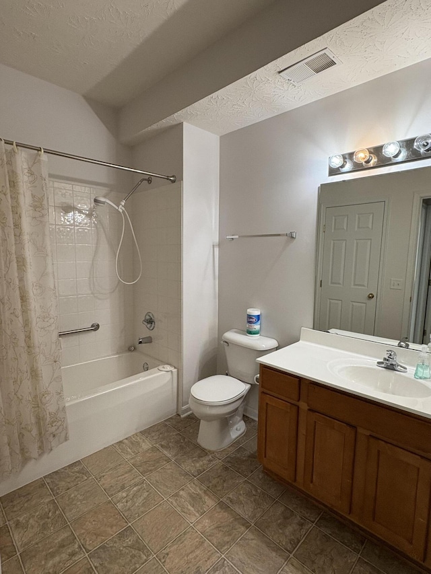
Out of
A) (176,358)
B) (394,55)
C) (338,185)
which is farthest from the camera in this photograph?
(176,358)

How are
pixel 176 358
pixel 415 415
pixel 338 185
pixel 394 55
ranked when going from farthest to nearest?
pixel 176 358 > pixel 338 185 > pixel 394 55 > pixel 415 415

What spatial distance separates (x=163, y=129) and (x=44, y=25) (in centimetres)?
93

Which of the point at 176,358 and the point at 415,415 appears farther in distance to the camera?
the point at 176,358

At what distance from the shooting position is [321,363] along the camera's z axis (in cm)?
168

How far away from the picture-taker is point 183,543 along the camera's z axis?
1.44 metres

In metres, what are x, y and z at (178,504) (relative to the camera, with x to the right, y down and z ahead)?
(-0.21, 1.21, 1.67)

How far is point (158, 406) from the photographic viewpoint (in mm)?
2434

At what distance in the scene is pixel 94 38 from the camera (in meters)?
1.80

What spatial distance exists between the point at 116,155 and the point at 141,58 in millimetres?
917

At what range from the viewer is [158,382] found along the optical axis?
2408 mm

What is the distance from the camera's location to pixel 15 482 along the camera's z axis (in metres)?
1.76

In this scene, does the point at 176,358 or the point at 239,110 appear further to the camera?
the point at 176,358

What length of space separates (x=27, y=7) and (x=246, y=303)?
2227 mm

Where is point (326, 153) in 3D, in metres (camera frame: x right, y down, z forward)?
(0.72, -0.86, 1.93)

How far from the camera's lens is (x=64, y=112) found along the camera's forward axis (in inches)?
94.0

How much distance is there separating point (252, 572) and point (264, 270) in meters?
1.73

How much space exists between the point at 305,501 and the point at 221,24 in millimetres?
2722

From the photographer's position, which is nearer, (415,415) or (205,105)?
(415,415)

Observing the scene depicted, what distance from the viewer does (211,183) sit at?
8.37 feet

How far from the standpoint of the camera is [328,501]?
1.50m

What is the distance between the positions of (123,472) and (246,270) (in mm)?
1660

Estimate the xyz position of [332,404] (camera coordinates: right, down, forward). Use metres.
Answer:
(0.56, 0.57, 1.45)
